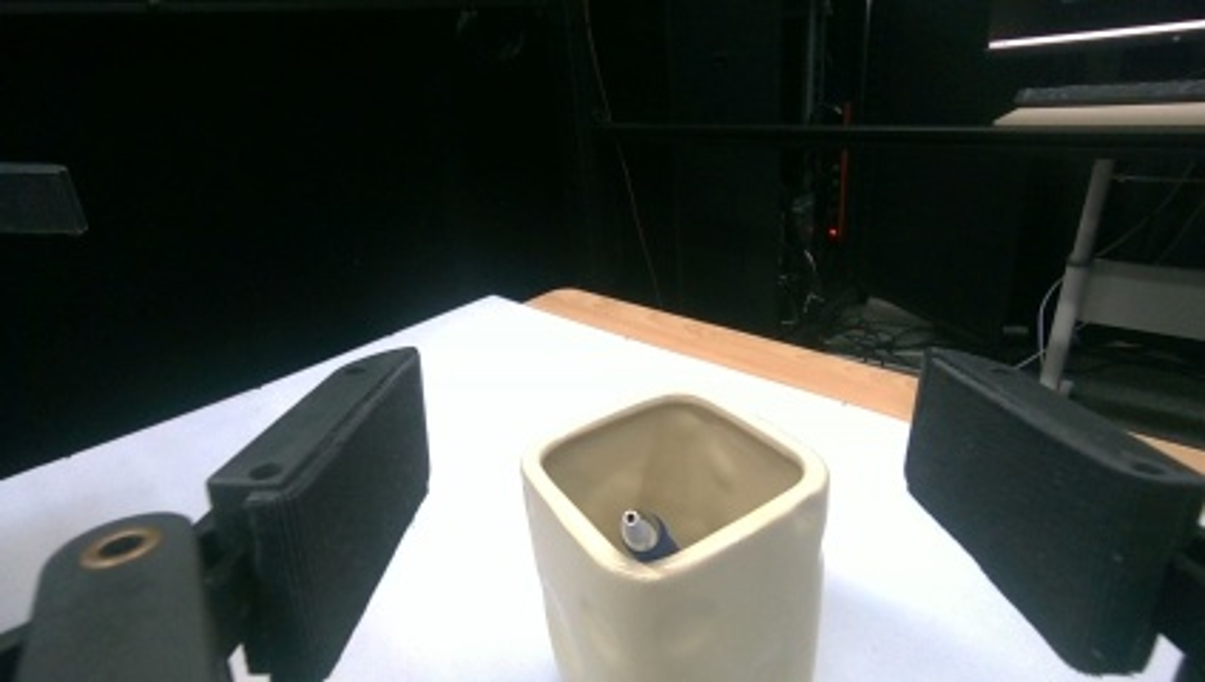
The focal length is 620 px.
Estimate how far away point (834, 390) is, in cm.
47.0
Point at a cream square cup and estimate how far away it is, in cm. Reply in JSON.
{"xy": [706, 615], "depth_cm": 16.8}
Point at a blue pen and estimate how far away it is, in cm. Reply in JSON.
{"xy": [649, 544], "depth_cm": 15.9}
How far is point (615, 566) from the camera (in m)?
0.162
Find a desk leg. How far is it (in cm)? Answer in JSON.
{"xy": [1078, 274], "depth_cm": 133.4}
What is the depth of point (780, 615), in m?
0.186
